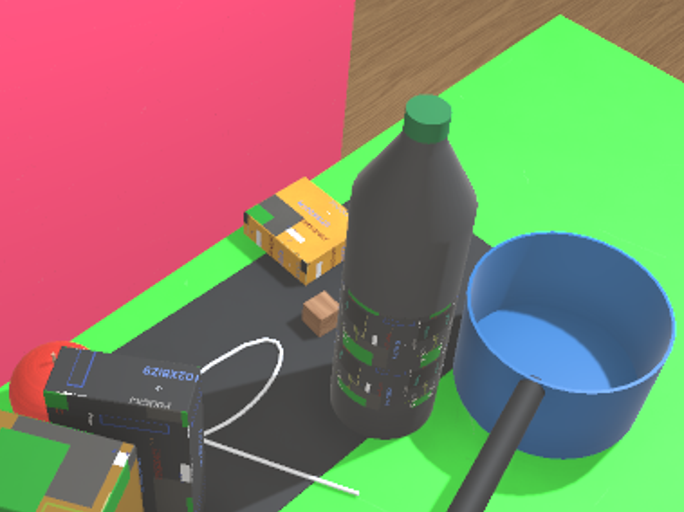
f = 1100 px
Input: the pot seen at (558, 338) or the bottle seen at (401, 276) nearer to camera
Tell me briefly.
Output: The bottle is closer to the camera.
Input: Is the spot at pixel (578, 325) located more distant from the camera compared to the spot at pixel (11, 438)? Write 1 for yes and 0 for no.
Output: 1
Input: Along the viewing direction, how far away is the spot at pixel (112, 300) in metres? Tell me briefly.
Output: Looks like 1.559 metres.
Input: What's the distance from my viewpoint to the spot at pixel (450, 44) in metres? Tell me briefly.
Output: Its depth is about 2.722 metres.
